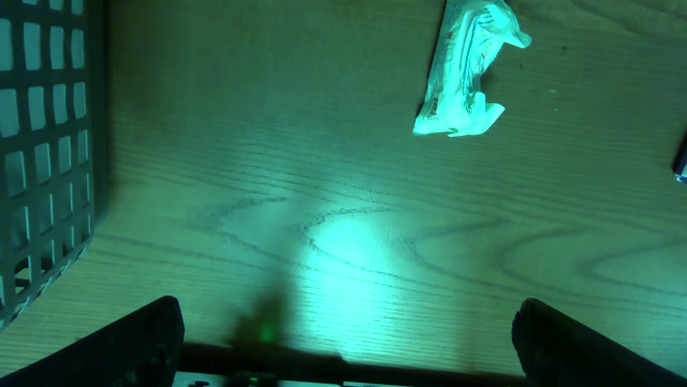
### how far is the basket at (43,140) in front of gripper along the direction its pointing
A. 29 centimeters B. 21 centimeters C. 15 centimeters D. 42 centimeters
C

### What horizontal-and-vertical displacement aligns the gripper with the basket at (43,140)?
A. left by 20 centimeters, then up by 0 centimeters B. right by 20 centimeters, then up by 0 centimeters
A

